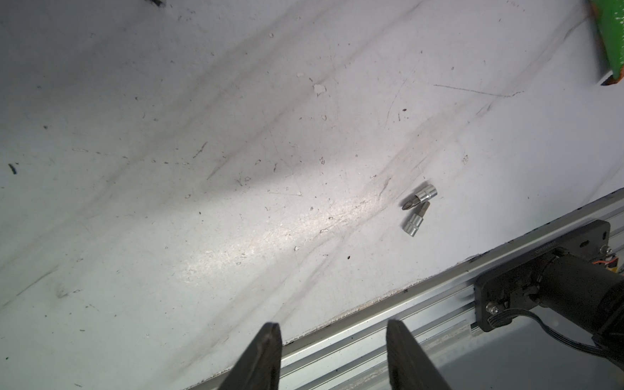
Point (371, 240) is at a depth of 0.21 metres.
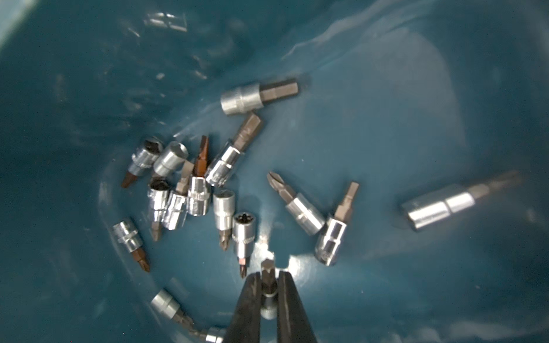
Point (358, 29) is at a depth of 0.08 metres.
